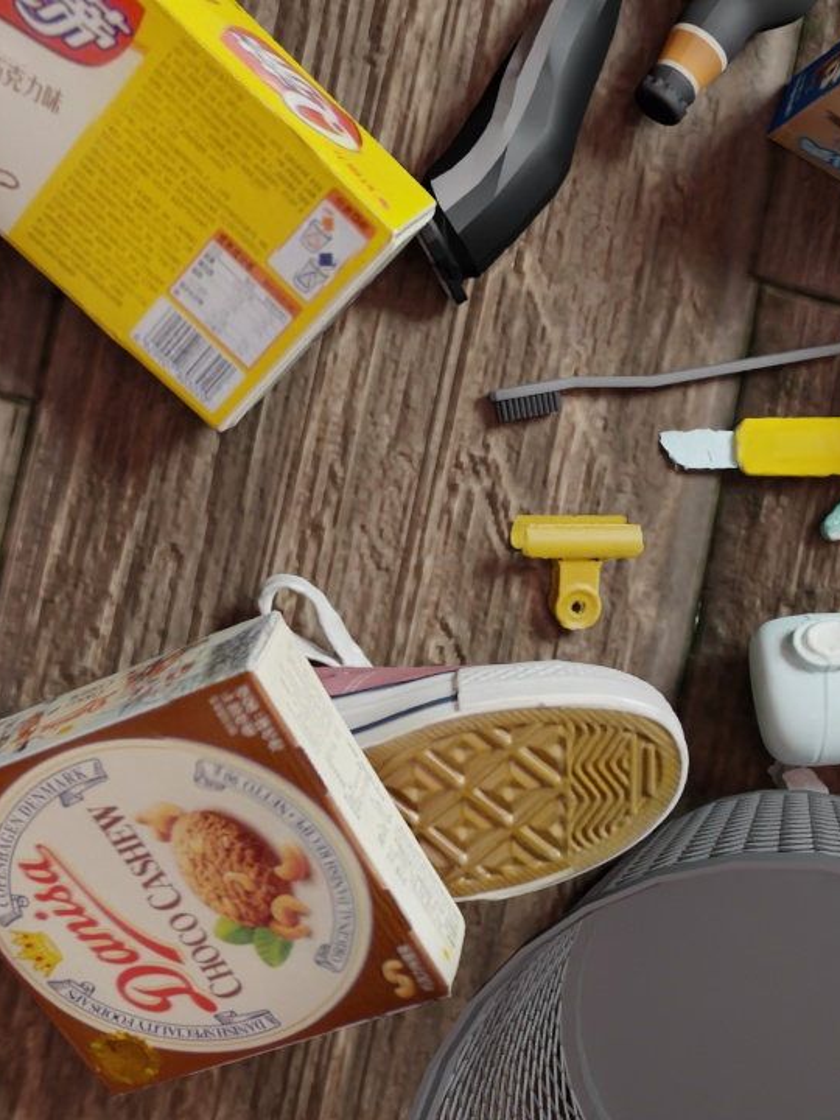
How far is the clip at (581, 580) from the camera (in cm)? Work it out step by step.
Edges: (509, 542), (643, 542)
Actual size ≈ 5.7 cm
Size in pixels = 643 − 509 = 134 px
Focal length ≈ 1430 px
Depth = focal length × actual size / size in pixels = 1430 × 5.7 / 134 = 60.8 cm
